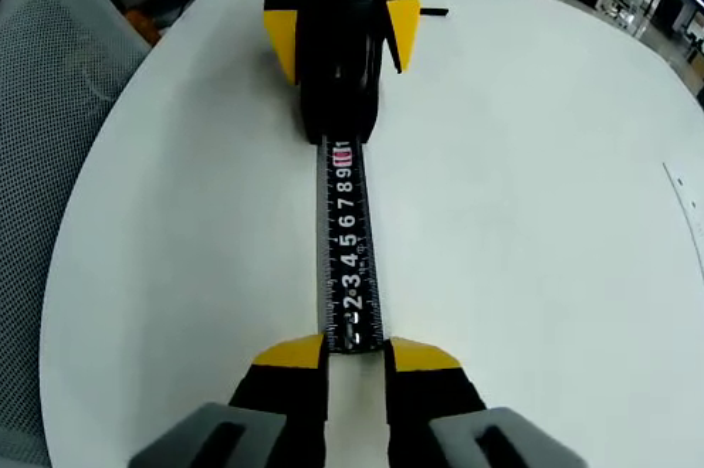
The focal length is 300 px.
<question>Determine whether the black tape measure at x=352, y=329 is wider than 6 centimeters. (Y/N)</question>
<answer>N</answer>
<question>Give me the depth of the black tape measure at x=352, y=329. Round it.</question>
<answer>about 12 centimeters</answer>
